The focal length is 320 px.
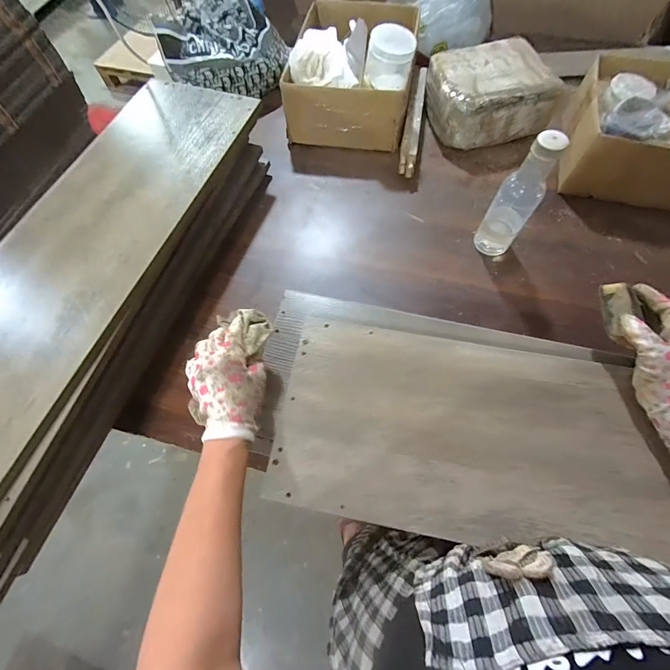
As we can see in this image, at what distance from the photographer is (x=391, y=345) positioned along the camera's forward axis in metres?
0.441

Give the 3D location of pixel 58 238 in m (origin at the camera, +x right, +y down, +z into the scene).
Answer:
(-0.410, -0.143, 0.479)

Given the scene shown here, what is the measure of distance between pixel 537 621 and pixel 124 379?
532 millimetres

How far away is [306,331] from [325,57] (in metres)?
0.535

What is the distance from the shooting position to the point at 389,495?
0.376m

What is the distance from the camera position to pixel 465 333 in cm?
46.8

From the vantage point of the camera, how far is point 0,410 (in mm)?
384

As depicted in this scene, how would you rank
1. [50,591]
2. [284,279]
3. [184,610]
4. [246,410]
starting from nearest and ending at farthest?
[184,610], [246,410], [284,279], [50,591]

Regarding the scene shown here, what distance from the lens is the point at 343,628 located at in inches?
15.04

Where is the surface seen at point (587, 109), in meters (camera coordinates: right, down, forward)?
(0.456, -0.408, 0.585)

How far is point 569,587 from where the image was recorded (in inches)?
8.48

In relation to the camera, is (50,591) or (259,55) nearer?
(259,55)

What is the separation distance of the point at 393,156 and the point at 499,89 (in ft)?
0.720

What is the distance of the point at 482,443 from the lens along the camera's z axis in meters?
0.390

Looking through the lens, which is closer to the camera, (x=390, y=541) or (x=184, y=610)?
(x=184, y=610)

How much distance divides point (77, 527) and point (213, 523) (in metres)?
1.239

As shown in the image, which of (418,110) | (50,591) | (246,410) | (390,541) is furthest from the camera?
(50,591)

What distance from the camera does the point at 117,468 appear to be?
1.188 m

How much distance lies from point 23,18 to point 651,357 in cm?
160.2

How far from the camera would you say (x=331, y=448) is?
1.300 ft

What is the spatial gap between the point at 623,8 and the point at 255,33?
0.782m

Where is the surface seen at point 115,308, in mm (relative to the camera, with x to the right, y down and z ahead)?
(-295, -36, 435)

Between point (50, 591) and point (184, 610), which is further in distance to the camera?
point (50, 591)
